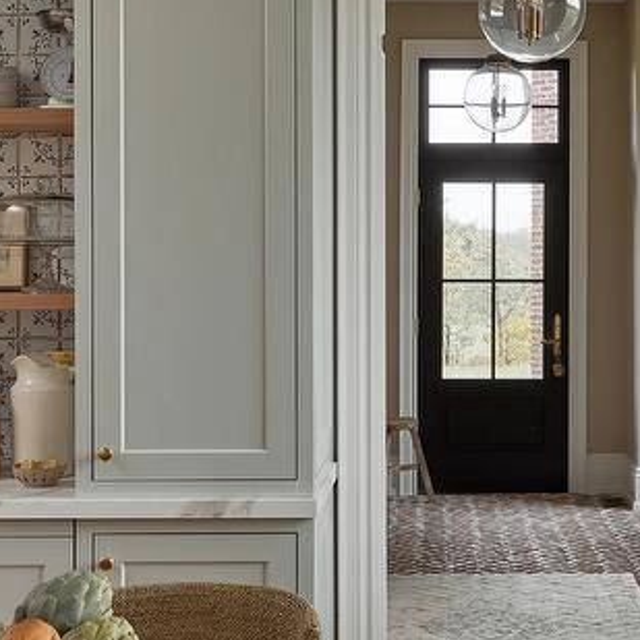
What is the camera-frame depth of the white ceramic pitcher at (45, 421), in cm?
330.3
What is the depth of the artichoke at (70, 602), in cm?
153.4
